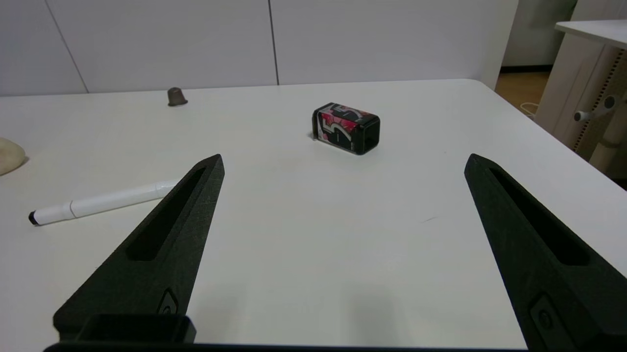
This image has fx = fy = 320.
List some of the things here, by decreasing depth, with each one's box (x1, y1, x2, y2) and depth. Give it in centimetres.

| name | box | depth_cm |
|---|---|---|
| white cabinet | [0, 0, 86, 96] | 62.8 |
| white cabinet | [48, 0, 276, 92] | 60.7 |
| white cabinet | [271, 0, 517, 88] | 59.1 |
| beige round object | [0, 137, 25, 175] | 40.6 |
| black rectangular box | [312, 103, 380, 155] | 38.2 |
| white marker pen | [28, 180, 179, 226] | 31.6 |

